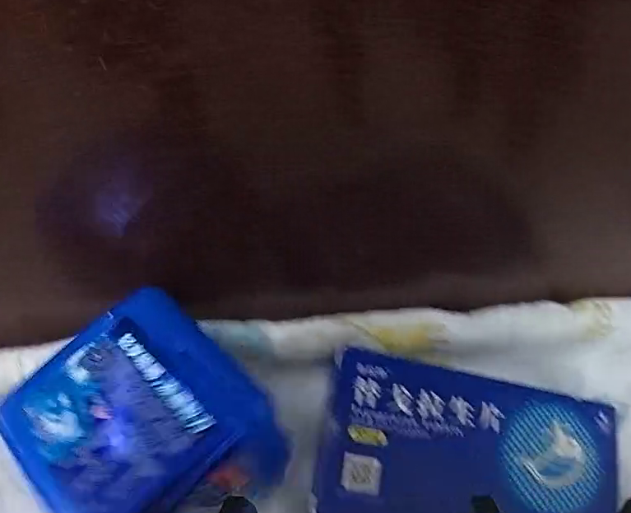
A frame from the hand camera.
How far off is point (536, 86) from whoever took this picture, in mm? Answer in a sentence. Point (536, 86) sits 97 mm from the camera.
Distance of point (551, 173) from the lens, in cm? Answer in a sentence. Relative to the camera, point (551, 173) sits at a depth of 12.0 cm.
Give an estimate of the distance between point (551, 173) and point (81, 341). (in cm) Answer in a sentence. Point (551, 173) and point (81, 341) are 12.3 cm apart.
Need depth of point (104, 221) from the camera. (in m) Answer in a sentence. Point (104, 221) appears at a camera distance of 0.111 m.
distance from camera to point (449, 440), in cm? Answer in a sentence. Looking through the camera, point (449, 440) is about 14.2 cm away.
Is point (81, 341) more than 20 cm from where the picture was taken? Nope.
